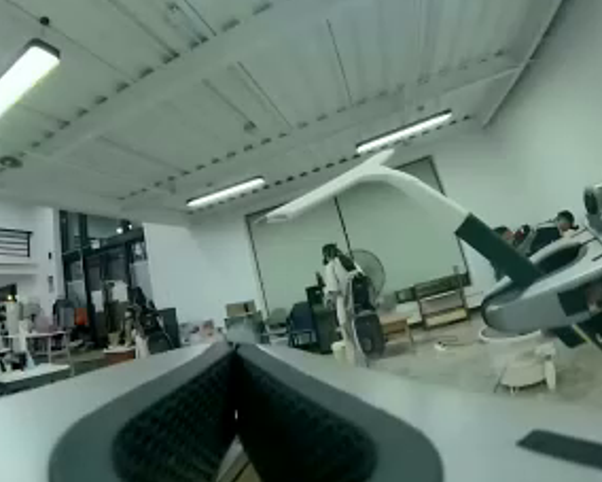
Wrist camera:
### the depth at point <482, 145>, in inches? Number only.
197.9

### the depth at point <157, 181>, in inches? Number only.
162.4

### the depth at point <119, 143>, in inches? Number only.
110.9

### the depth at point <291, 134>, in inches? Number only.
148.4

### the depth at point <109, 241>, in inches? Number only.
215.1

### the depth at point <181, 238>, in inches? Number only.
225.9

